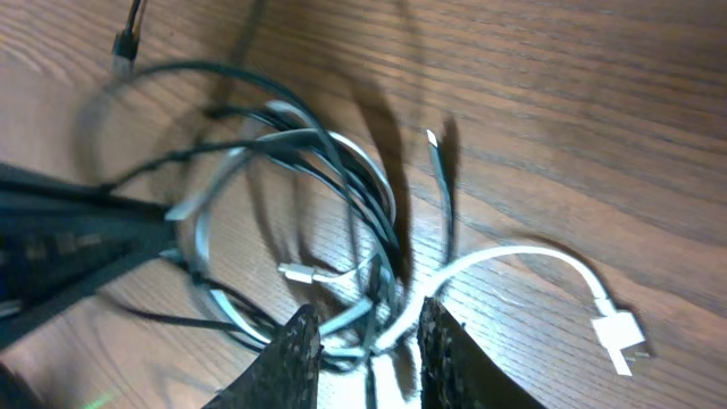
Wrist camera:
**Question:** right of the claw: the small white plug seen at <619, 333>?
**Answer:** yep

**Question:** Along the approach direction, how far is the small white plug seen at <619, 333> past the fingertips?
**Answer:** about 5.8 cm

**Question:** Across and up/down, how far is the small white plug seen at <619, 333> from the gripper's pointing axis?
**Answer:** 12.0 cm to the right, 5.5 cm down

